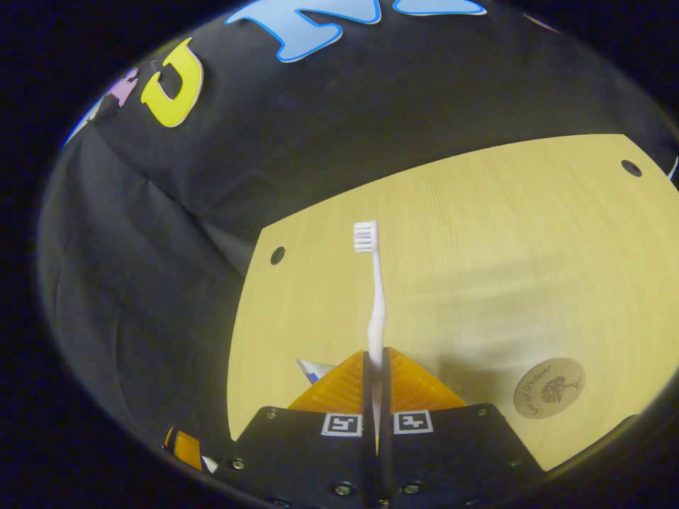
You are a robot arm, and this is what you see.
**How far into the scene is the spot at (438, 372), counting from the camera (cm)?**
22.1

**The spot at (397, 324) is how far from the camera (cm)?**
29.1

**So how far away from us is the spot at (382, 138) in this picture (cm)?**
39.3

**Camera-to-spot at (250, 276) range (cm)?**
63.5

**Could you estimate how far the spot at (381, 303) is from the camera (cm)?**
14.0

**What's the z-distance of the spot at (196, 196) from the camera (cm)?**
60.9

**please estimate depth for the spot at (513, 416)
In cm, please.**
13.2

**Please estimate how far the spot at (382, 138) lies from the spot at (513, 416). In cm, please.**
52.7

